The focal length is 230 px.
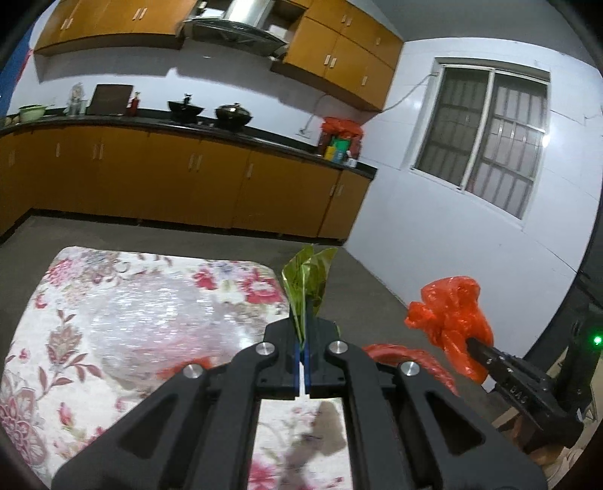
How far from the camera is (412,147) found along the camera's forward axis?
5.713ft

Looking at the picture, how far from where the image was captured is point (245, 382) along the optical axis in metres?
0.06

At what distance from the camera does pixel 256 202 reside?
1.75 m

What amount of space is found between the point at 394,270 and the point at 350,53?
2.00m

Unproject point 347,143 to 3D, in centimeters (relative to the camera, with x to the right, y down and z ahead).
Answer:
(47.5, -103.5, 213.5)

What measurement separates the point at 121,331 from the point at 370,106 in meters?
2.49

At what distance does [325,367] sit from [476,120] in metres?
2.19

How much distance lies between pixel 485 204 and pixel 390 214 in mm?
859

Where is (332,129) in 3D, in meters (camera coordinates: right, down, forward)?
(0.325, -1.158, 2.090)

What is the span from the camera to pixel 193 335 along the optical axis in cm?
31.8

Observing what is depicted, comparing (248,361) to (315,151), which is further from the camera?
(315,151)

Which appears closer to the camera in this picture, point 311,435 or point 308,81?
point 311,435

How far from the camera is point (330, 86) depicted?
5.758 ft

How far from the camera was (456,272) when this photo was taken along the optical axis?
1316 millimetres

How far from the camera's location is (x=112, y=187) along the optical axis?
3.935ft

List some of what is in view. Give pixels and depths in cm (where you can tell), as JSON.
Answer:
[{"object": "floral cloth", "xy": [66, 320]}, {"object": "black counter", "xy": [189, 132], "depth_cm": 128.9}, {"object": "knotted green trash bag", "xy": [307, 281]}, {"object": "barred window", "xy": [486, 140]}]

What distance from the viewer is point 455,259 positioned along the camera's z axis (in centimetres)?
133.6

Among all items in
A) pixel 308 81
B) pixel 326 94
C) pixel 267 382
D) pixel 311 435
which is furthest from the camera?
pixel 326 94
